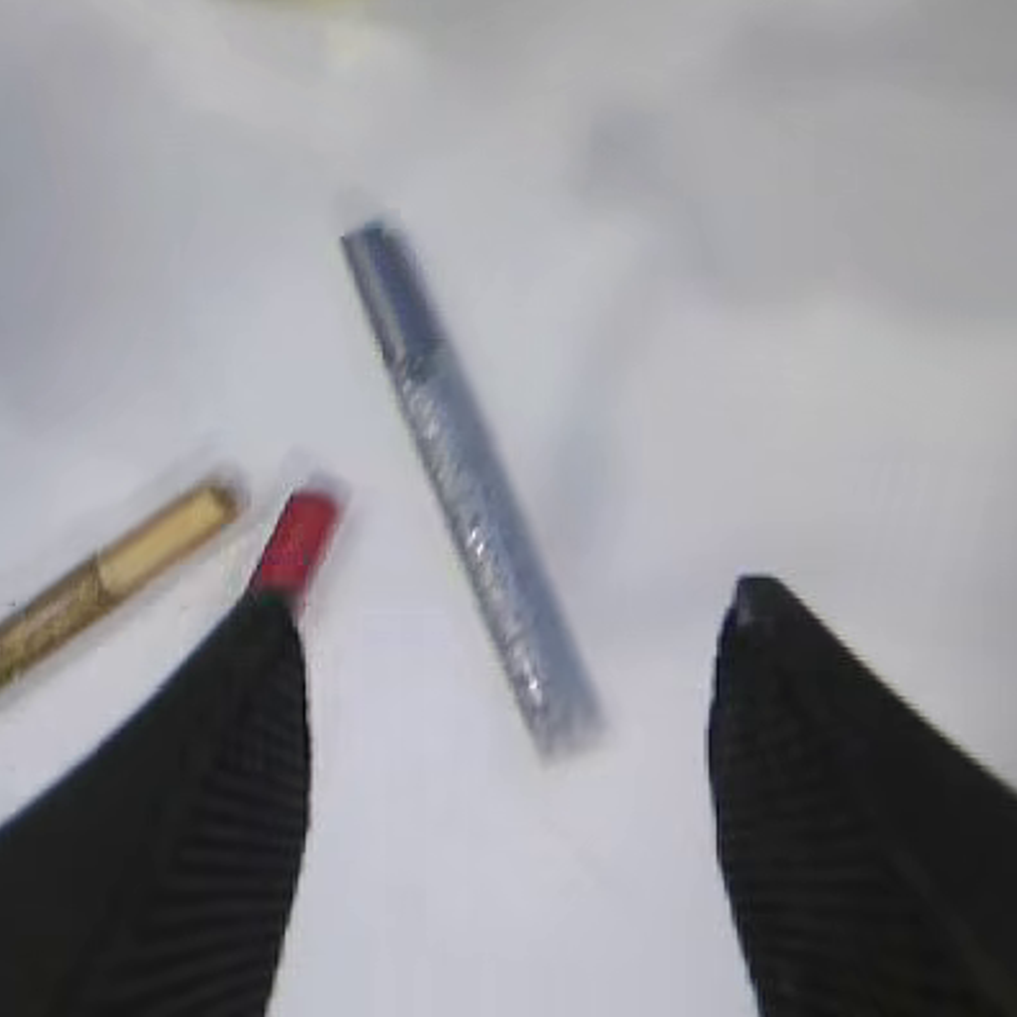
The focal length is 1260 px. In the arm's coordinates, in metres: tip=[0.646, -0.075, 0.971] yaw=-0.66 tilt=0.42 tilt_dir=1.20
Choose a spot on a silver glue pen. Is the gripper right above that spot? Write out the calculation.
Silver glue pen: pixel (463, 481)
Going straight down, the gripper lands at: (581, 443)
Offset right in the image ≈ -0.026 m
Offset up in the image ≈ -0.007 m
Image right, in the arm's axes = (cos(yaw), sin(yaw)) = (cos(-0.66), sin(-0.66)) = (0.790, -0.613)
Image up, in the arm's axes = (-sin(yaw), cos(yaw)) = (0.613, 0.790)
Move = offset right × image right + offset up × image up = -0.026 × (0.790, -0.613) + (-0.007) × (0.613, 0.790) = (-0.025, 0.010) m
New position = tip + move = (0.646, -0.075) + (-0.025, 0.010) = (0.621, -0.065) m
Length of the move = √((-0.025)² + 0.010²) = 0.027 m
Lined up (within 0.02 m)? 0.027 ≥ 0.02, so no
